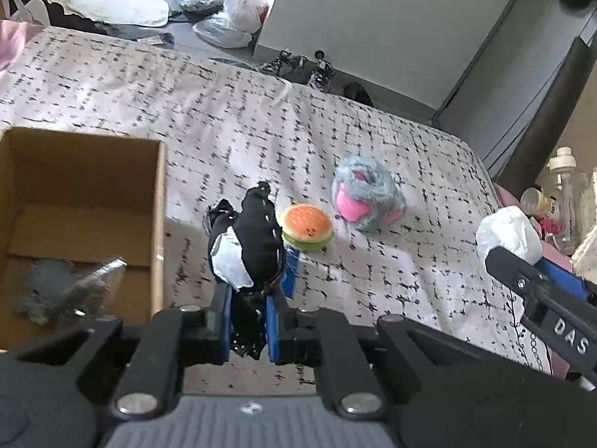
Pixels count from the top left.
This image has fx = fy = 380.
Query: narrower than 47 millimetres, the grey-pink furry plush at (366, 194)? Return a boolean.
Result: false
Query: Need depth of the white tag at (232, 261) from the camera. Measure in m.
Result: Roughly 0.138 metres.
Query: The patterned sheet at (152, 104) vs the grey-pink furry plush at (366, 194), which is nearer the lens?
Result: I'd say the grey-pink furry plush.
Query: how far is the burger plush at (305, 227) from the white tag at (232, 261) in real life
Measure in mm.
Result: Just about 271 millimetres.
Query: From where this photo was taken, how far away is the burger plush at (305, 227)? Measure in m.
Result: I'd estimate 0.401 metres.
